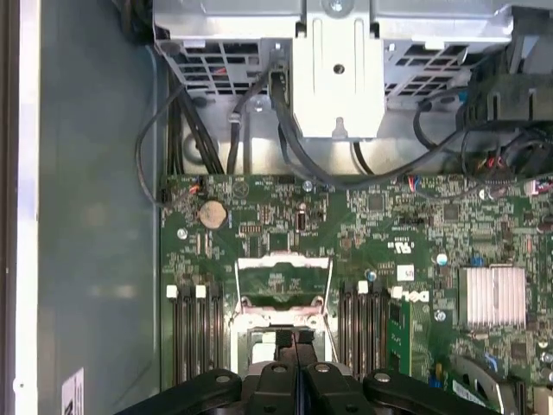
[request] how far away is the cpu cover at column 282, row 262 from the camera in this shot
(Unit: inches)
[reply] Its depth is about 10.2 inches.
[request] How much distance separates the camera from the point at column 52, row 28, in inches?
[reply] The depth is 5.1 inches.
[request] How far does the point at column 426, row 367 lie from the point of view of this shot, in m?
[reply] Looks like 0.259 metres.
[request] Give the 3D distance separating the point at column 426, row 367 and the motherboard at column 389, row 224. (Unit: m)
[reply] Straight line: 0.112 metres.
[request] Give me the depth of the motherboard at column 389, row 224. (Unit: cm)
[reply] Depth: 26.0 centimetres.
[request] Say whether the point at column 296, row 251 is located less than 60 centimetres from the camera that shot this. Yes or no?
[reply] yes
